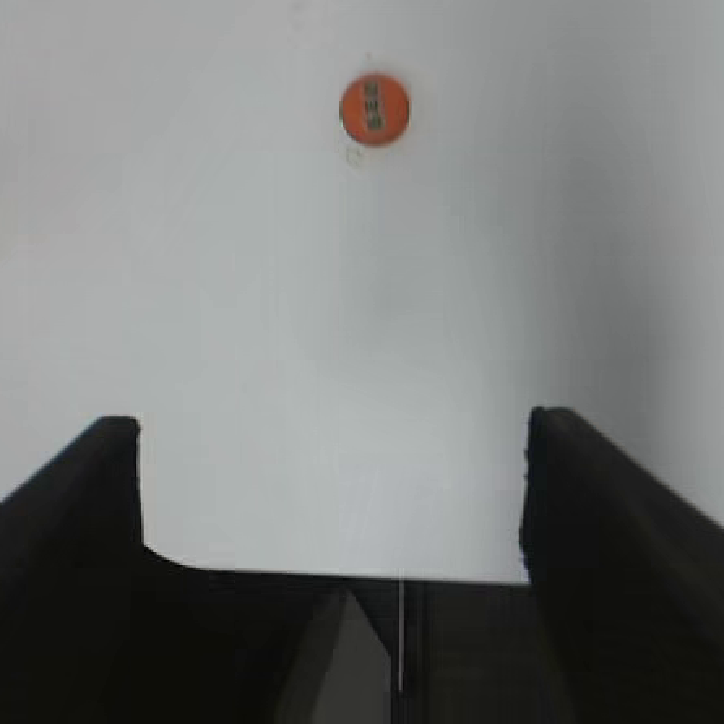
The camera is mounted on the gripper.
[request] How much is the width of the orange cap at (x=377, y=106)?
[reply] Maybe 0.026 meters.
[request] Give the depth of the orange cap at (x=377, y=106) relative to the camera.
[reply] It's 0.306 meters away.
